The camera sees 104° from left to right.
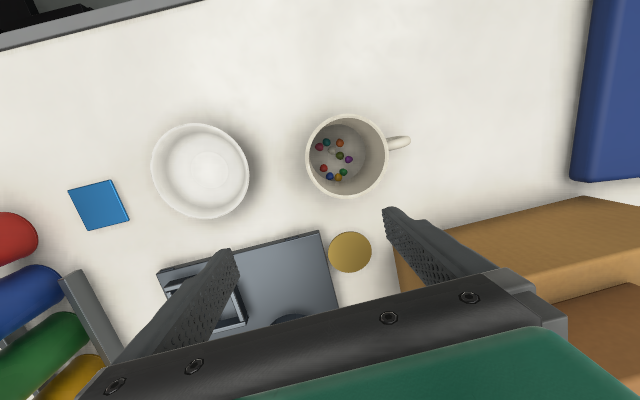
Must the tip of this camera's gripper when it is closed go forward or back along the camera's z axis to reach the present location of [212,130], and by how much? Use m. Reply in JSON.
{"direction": "forward", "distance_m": 0.113}

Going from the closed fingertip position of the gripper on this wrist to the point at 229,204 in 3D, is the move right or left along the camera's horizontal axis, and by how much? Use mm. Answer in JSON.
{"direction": "left", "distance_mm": 109}

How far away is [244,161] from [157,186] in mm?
110

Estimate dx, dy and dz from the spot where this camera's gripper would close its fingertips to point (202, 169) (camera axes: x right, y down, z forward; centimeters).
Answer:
(-14.8, -7.2, 15.0)

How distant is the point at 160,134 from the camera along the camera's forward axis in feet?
1.07

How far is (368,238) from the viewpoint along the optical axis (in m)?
0.38

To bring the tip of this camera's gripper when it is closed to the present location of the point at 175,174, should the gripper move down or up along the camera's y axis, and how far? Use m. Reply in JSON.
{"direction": "up", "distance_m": 0.064}

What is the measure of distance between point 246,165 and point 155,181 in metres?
0.11

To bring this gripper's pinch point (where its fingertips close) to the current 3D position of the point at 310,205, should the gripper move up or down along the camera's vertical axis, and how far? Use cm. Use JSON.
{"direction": "up", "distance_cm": 2.3}

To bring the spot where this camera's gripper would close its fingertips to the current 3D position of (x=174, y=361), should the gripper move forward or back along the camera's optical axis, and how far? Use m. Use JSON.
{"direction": "back", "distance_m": 0.116}

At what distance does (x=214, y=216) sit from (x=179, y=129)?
4.30 inches

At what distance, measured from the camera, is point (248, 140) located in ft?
1.09

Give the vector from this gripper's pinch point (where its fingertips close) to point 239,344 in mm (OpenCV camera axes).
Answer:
(-14, 7, -116)

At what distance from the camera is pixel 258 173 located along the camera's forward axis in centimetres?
34.5

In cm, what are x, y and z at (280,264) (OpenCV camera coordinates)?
(-5.7, 9.3, 36.3)

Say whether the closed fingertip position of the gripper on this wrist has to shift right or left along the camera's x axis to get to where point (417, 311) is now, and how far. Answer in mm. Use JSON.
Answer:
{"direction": "right", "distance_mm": 32}

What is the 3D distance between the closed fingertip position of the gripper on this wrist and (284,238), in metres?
0.19

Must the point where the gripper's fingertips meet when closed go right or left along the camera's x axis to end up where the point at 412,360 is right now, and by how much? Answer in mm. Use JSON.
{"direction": "right", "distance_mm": 26}

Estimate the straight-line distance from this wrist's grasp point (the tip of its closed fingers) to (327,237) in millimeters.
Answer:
193

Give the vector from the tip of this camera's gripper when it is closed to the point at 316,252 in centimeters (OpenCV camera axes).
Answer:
(0.2, 4.4, 17.9)
